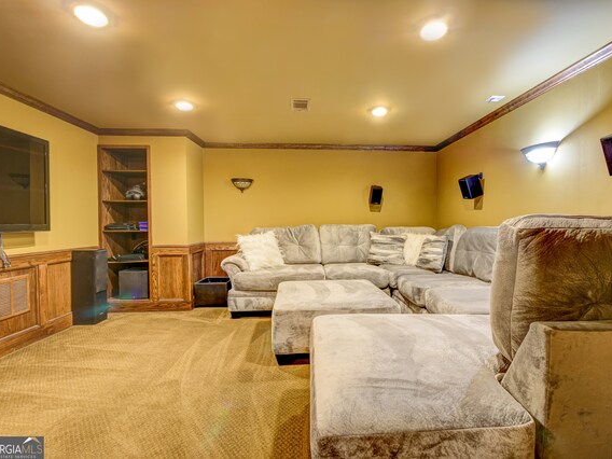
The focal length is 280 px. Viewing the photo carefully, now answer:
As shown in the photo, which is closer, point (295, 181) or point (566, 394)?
point (566, 394)

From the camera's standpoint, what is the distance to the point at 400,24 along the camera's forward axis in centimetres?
165

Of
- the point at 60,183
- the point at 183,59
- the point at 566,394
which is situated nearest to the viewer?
the point at 566,394

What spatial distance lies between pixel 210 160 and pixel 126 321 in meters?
2.42

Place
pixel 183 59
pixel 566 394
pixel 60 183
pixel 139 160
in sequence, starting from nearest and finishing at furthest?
1. pixel 566 394
2. pixel 183 59
3. pixel 60 183
4. pixel 139 160

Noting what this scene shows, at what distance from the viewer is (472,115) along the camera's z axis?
3.07 metres

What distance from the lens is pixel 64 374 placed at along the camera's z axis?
2.09m

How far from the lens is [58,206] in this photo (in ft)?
10.2

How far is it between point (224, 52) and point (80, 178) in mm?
2549

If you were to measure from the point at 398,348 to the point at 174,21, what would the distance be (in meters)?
2.12

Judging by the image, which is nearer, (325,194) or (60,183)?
(60,183)

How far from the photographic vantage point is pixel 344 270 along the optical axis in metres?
3.38

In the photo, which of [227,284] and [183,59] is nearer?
[183,59]

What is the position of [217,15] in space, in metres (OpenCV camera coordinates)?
(-0.50, -1.22, 1.64)

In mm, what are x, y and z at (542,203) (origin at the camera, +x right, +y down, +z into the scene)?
(2097, -233, 2385)

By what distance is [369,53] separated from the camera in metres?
1.95

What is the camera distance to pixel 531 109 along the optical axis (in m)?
2.46

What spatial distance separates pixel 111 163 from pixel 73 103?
99cm

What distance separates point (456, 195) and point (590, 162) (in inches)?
76.0

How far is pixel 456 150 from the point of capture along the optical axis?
3833 mm

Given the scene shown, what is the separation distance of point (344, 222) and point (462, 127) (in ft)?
6.84

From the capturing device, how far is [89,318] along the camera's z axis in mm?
3176

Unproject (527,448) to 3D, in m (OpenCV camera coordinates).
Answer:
(0.62, 0.61, 0.75)
